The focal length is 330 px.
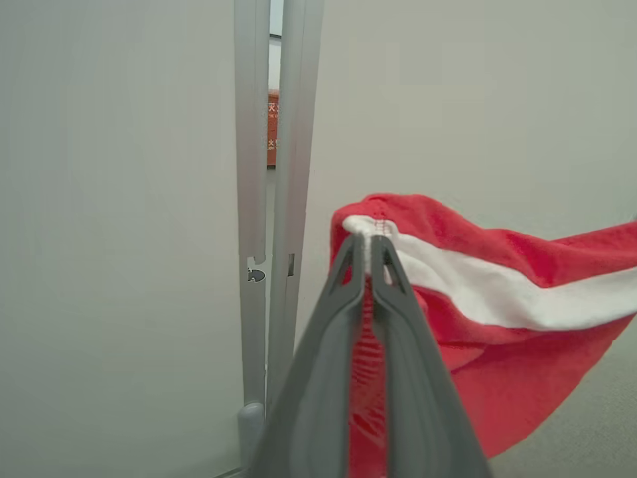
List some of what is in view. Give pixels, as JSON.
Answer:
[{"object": "red garment", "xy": [529, 372]}]

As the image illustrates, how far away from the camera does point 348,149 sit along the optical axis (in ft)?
1.28

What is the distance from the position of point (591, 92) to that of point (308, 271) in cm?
58.7

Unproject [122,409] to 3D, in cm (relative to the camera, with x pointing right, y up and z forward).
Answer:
(-24.9, -21.7, 43.9)

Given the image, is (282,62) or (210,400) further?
(210,400)

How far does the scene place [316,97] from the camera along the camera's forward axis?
1.153 feet

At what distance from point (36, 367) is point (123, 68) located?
32.8cm

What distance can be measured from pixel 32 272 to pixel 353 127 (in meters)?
0.36

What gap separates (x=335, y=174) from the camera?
0.40 m

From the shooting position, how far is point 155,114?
30.9 centimetres

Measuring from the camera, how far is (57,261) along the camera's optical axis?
33.6 cm

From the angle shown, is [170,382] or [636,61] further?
[636,61]

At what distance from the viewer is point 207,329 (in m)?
0.43

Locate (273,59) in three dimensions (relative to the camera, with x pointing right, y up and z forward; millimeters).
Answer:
(-45, 180, 323)

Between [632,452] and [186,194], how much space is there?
1.969 feet

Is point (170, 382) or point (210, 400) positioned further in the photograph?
point (210, 400)

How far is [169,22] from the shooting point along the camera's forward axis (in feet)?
0.92

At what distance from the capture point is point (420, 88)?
38.8cm
